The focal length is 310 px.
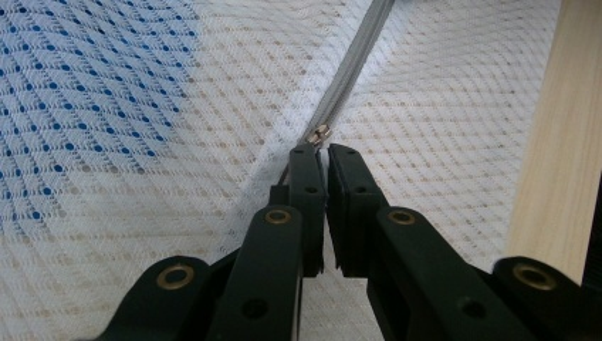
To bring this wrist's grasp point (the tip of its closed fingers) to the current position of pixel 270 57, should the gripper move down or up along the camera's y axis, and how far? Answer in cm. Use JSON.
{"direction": "up", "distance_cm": 5.0}

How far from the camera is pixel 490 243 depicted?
13.7 cm

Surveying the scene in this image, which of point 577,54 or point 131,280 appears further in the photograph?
point 577,54

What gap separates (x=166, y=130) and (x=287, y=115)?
0.049 metres

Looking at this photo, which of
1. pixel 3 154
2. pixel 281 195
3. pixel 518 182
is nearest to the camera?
pixel 281 195

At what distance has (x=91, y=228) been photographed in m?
0.109

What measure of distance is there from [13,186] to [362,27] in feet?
0.499

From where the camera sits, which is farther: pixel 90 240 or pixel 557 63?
pixel 557 63

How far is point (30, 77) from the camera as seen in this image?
110 millimetres

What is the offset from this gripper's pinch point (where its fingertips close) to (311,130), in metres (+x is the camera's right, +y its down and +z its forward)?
(-0.006, -0.018, 0.013)

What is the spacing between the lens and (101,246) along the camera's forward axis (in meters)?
0.109

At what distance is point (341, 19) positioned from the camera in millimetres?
142

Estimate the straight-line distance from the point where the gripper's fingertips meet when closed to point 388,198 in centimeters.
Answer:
3.5

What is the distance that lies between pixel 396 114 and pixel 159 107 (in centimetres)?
10.2

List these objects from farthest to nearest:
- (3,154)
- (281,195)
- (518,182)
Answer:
(518,182), (3,154), (281,195)

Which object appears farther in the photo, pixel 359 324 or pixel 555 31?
pixel 555 31

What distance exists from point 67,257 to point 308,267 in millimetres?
87

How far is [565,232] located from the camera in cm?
14.5

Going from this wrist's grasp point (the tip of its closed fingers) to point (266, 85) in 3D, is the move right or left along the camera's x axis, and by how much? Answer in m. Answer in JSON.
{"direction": "left", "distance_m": 0.025}

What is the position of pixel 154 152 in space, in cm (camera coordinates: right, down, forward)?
(-5.8, -0.7, 12.1)

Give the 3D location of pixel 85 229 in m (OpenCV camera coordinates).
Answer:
(-0.076, 0.021, 0.108)

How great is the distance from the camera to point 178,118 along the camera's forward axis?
0.127 metres

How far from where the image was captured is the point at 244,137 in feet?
0.420

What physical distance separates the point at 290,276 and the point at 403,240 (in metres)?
0.025

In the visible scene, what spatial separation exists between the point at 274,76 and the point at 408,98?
62 mm

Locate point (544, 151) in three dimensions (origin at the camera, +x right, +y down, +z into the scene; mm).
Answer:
(121, -10, 152)

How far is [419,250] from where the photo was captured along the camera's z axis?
59mm
